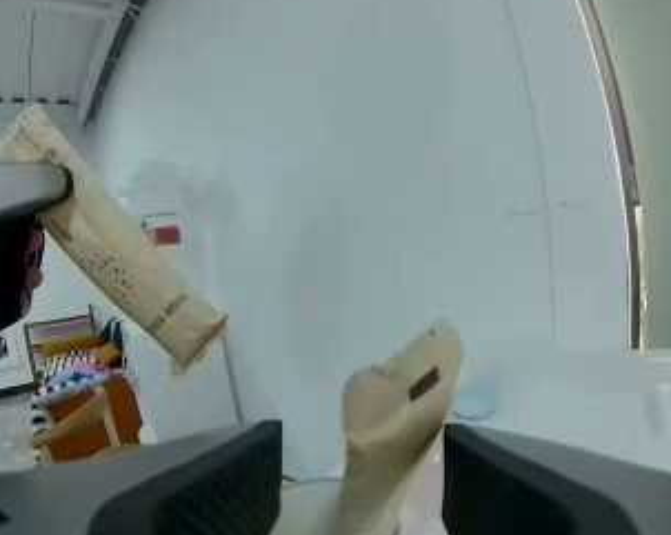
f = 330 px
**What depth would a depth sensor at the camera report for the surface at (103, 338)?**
Roughly 2.865 meters from the viewpoint.

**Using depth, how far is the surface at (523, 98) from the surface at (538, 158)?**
About 0.090 meters.

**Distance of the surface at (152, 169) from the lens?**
The camera is 1.013 meters from the surface at (152, 169).

